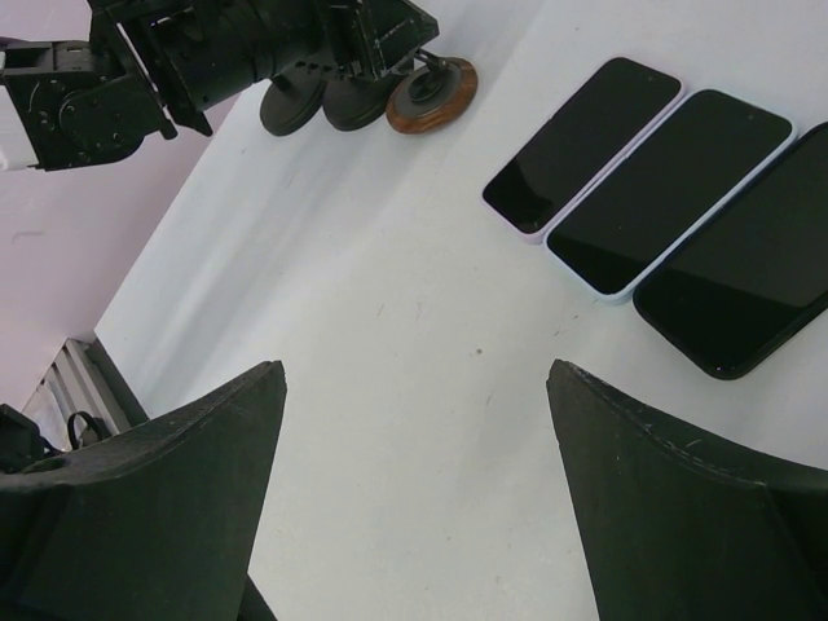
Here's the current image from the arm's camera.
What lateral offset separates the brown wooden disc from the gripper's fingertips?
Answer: Approximately 0.5 cm right.
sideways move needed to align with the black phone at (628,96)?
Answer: About 15.1 cm right.
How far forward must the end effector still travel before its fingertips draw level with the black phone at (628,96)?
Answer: 26.8 cm from the fingertips.
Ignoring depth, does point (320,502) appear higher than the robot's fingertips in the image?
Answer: No.
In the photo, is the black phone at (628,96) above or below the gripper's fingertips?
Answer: In the photo, the black phone at (628,96) is above the gripper's fingertips.
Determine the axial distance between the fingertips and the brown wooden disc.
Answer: That'd be 35.7 cm.
